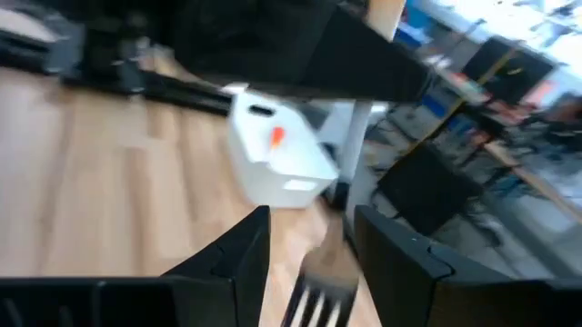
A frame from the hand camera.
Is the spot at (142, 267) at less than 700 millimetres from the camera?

yep

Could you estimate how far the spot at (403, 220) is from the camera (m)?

2.363 metres

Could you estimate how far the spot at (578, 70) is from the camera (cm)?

253.5 centimetres

